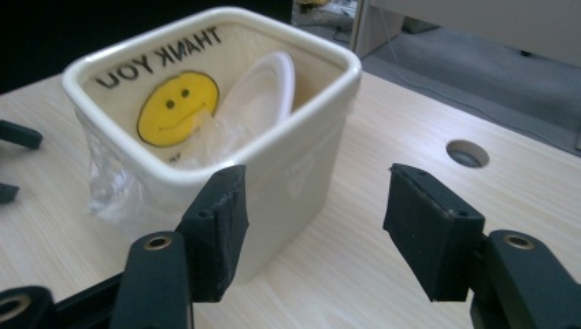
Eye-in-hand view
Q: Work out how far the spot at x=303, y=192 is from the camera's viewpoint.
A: approximately 22.8 cm
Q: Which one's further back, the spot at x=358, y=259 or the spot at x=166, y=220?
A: the spot at x=358, y=259
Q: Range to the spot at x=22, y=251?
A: approximately 26.8 cm
